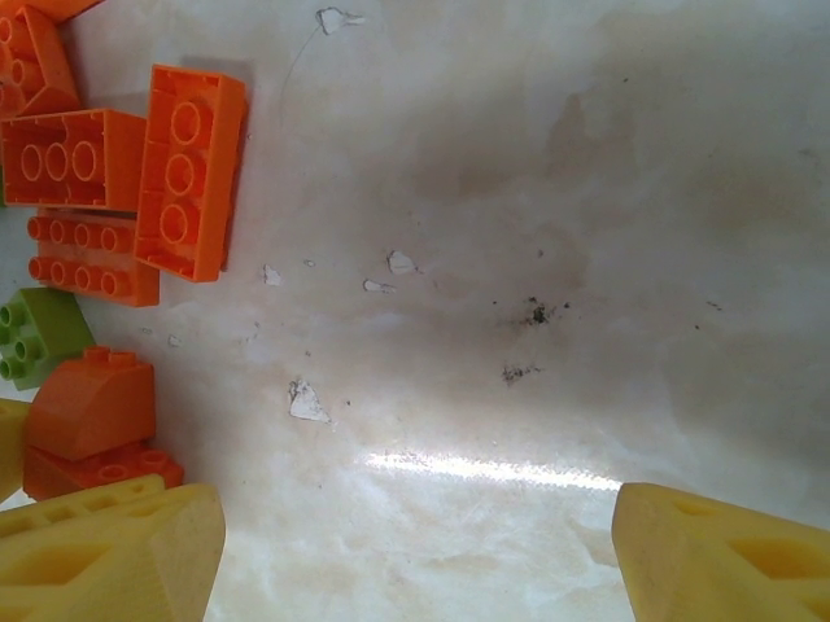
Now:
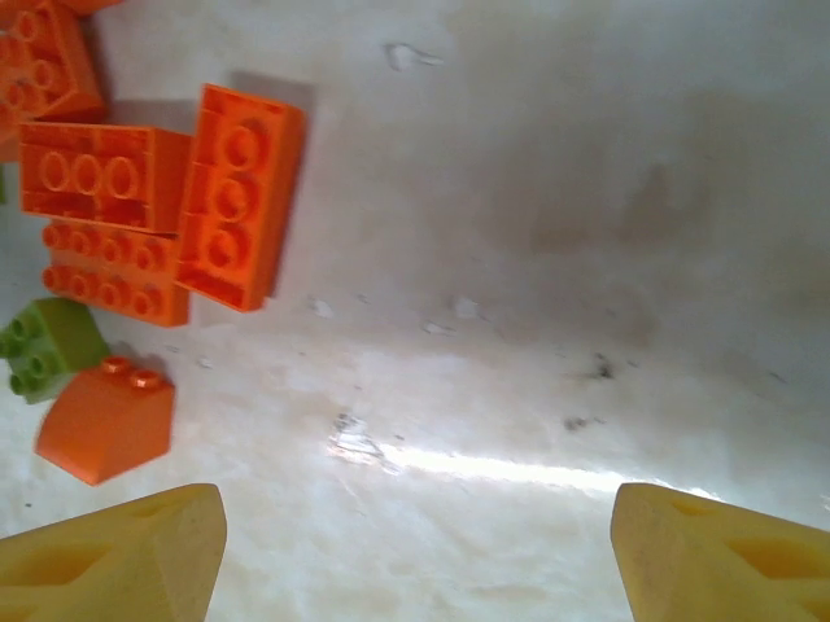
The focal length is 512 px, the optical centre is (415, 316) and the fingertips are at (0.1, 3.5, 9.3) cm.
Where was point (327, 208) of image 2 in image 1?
[271, 176]
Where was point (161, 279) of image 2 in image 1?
[125, 257]
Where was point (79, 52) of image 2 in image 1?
[56, 54]
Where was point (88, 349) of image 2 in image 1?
[73, 335]
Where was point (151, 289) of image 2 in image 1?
[117, 268]
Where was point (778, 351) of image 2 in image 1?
[713, 278]
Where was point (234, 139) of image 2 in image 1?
[180, 115]
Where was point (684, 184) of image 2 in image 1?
[599, 110]
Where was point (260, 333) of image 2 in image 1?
[219, 308]
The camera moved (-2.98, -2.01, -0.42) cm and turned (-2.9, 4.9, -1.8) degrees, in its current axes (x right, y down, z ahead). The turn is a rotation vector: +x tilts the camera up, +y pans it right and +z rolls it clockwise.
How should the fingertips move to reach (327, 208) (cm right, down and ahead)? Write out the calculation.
Same point in image 1: (271, 176)
Lens distortion: small
Corrected for the turn = (271, 176) rotated by (2.9, -4.9, 1.8) degrees = (225, 138)
Shift in x = 225 - 327 = -102 px
Pixels from centre = 225 - 415 = -190 px
Depth = (focal length * move right - pixels from centre * move ahead) / shift = (512 * (-2.98) - (-190) * (-0.42)) / (-102) = (-1525.76 - 79.8) / (-102) = -1605.56 / (-102) = 15.7 cm
Right of the camera = (x - centre x) * depth / focal length = (327 - 415) * 15.7 / 512 = -2.7 cm
Down from the camera = (y - centre y) * depth / focal length = (208 - 316) * 15.7 / 512 = -3.3 cm
From the fingertips = (right, down, depth) - fingertips = (-2.7, -3.3, 15.7) - (0.1, 3.5, 9.3) = (-2.8, -6.8, 6.4) cm
Would closing now pinch that exact spot? no
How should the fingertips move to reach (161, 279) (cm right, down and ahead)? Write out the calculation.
Same point in image 1: (125, 257)
Lens distortion: small
Corrected for the turn = (125, 257) rotated by (2.9, -4.9, 1.8) degrees = (64, 216)
Shift in x = 64 - 161 = -97 px
Pixels from centre = 64 - 415 = -351 px
Depth = (focal length * move right - pixels from centre * move ahead) / shift = (512 * (-2.98) - (-351) * (-0.42)) / (-97) = (-1525.76 - 147.42) / (-97) = -1673.18 / (-97) = 17.2 cm
Right of the camera = (x - centre x) * depth / focal length = (161 - 415) * 17.2 / 512 = -8.5 cm
Down from the camera = (y - centre y) * depth / focal length = (279 - 316) * 17.2 / 512 = -1.2 cm
From the fingertips = (right, down, depth) - fingertips = (-8.5, -1.2, 17.2) - (0.1, 3.5, 9.3) = (-8.6, -4.7, 7.9) cm
Would closing now pinch that exact spot? no
